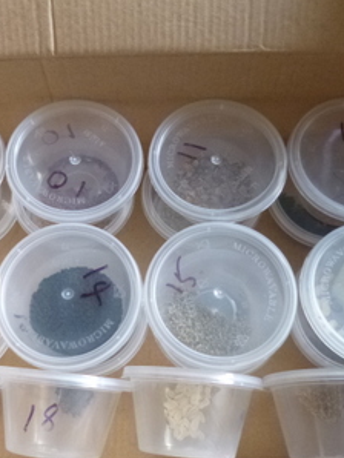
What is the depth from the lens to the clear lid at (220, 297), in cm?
27.3
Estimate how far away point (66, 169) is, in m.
0.287
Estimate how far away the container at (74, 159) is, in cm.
30.9
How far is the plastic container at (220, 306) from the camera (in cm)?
27.3
